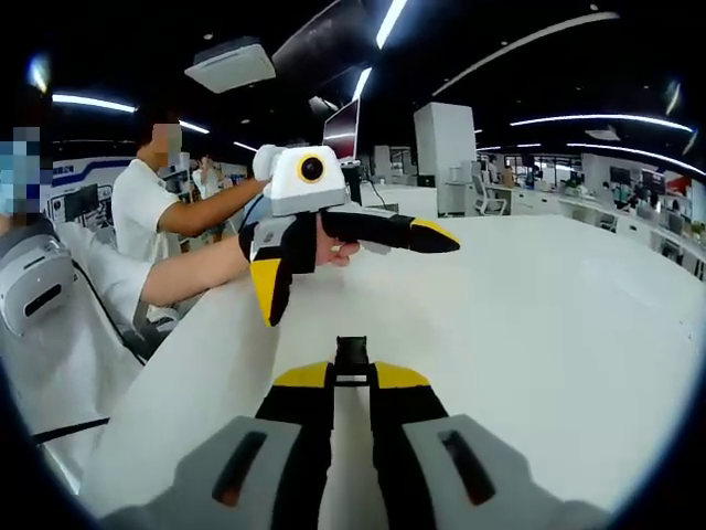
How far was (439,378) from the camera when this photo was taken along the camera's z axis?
138 millimetres

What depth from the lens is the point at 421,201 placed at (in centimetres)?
197.7

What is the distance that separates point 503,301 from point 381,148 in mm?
5877

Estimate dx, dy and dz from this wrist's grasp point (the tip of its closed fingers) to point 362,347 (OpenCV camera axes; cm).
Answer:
(-0.5, -0.1, 1.3)

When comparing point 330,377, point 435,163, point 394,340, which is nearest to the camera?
point 330,377

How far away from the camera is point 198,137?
3705mm

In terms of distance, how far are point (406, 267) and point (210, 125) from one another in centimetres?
521.5

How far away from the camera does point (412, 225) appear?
0.173 metres

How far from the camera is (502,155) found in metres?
4.221

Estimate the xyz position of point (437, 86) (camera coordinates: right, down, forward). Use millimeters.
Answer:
(1561, -3230, 3165)

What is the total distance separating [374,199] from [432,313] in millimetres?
1890

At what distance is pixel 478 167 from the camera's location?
125.41 inches

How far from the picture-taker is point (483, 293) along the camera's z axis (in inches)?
9.21

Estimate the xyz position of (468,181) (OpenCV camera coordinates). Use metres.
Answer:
(1.975, -1.370, 3.451)

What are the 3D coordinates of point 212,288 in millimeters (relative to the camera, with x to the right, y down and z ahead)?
(-219, 42, 314)

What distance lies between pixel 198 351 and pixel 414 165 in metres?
5.947

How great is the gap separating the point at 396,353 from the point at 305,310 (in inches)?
4.46

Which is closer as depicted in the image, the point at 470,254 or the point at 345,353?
the point at 345,353

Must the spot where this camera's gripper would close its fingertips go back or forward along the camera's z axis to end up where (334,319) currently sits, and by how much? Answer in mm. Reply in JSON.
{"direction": "forward", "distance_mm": 95}

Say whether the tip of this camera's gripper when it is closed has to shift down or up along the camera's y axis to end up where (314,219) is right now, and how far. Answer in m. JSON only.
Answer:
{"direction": "up", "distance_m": 0.094}

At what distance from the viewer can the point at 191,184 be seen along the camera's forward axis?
4.008 m

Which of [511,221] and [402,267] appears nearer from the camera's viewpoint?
[402,267]

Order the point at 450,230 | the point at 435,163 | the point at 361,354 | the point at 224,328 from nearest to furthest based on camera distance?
the point at 361,354
the point at 224,328
the point at 450,230
the point at 435,163

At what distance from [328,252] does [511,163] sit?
5757 millimetres

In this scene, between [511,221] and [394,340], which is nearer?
[394,340]

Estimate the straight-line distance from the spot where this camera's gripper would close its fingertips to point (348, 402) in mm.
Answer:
37

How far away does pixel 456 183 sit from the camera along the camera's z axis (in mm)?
3968
